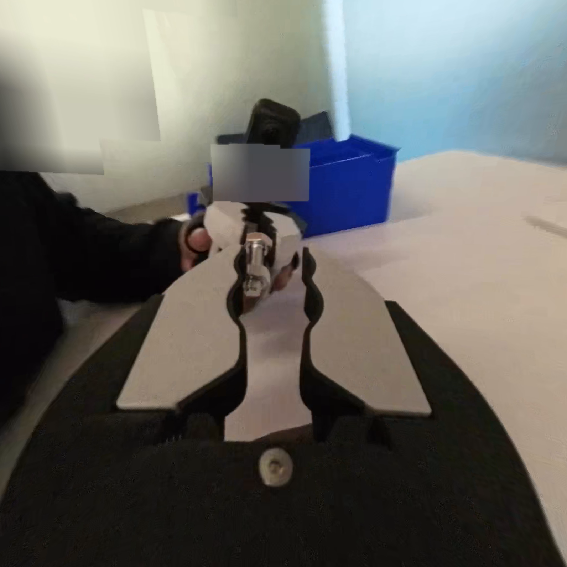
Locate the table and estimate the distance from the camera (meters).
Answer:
(450,275), 0.294 meters

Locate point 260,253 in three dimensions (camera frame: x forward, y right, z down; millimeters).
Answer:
(161, -14, -18)

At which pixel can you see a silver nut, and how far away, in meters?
[252, 285], 0.154 meters

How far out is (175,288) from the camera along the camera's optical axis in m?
0.093

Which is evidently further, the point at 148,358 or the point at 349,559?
the point at 148,358

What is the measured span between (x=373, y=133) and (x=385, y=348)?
3.845 ft

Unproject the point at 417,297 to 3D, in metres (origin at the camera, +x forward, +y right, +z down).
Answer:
(0.276, 0.125, 0.011)

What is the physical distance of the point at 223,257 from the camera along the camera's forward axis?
109 mm

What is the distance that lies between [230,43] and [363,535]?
1458 mm

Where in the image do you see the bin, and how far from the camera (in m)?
(350, 190), 0.380 m

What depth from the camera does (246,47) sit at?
3.605 ft

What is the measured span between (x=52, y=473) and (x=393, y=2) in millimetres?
1128

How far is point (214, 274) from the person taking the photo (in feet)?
0.327

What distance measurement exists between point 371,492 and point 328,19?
151.5cm

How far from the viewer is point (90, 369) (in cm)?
6.8

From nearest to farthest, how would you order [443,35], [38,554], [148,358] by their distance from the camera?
[38,554]
[148,358]
[443,35]

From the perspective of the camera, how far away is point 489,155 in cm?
58.5

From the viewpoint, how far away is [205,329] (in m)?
0.079

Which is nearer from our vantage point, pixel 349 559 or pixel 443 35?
pixel 349 559

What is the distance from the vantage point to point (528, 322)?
23.2 centimetres
